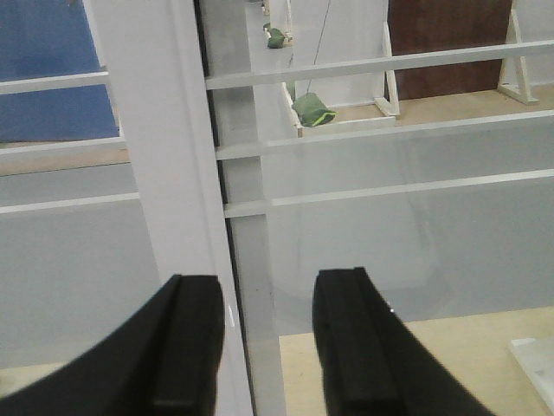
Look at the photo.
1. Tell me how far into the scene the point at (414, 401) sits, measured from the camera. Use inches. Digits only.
2.7
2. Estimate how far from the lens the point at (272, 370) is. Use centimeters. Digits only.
54.3
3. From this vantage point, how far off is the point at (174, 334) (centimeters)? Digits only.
9.0
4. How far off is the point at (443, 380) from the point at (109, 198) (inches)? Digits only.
16.6
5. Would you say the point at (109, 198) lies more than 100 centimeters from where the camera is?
No
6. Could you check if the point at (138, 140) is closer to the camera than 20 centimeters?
No
